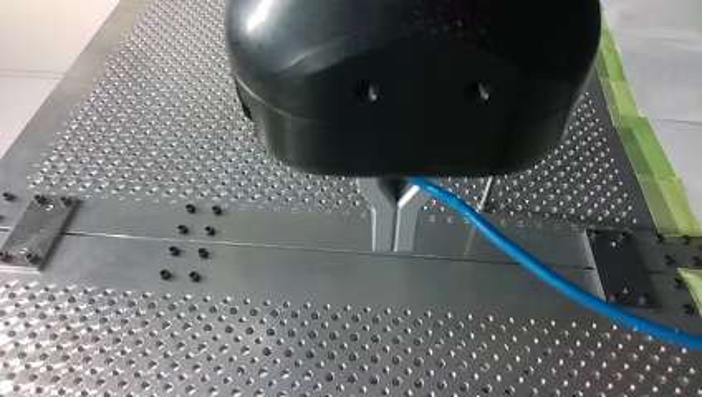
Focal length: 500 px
- How far is it from the spot at pixel 326,184 over to the spot at pixel 552,204?
A) 13 cm
B) 6 cm
C) 27 cm
- C) 27 cm
- How far is it from the spot at pixel 363,288 over to the spot at pixel 643,171?
A) 39 cm
B) 94 cm
C) 145 cm
D) 61 cm
- A) 39 cm
- How far is it from the spot at pixel 136,88 over to the spot at pixel 202,169?
A) 14 cm
B) 20 cm
- B) 20 cm
- does the spot at pixel 136,88 sit further than 40 cm away from the lens
A) Yes
B) No
- A) Yes
